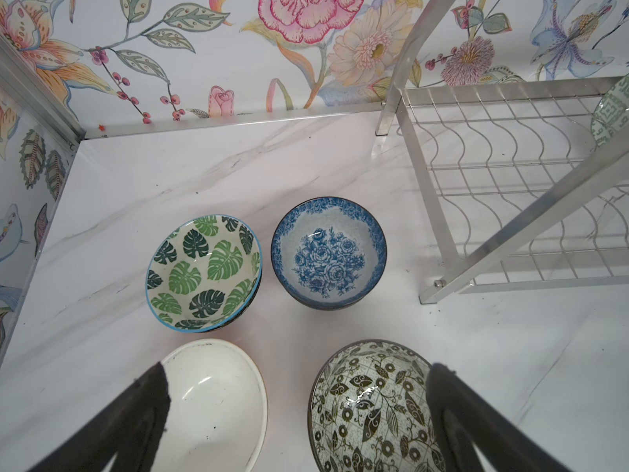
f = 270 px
**Question:** The leaf bowl at (203,277) would end up on which side, left or right, if the picture were turned through 360°?
A) right
B) left
**Answer:** B)

**Question:** A person stands in front of the camera, facing it. Which of their hands, left or right, is farther from the plain white bowl at (213,436)?
A) right
B) left
**Answer:** B)

**Question:** When the leaf bowl at (203,277) is dragged toward the photo's centre, which side of it leads, left or right?
A) left
B) right
**Answer:** B)

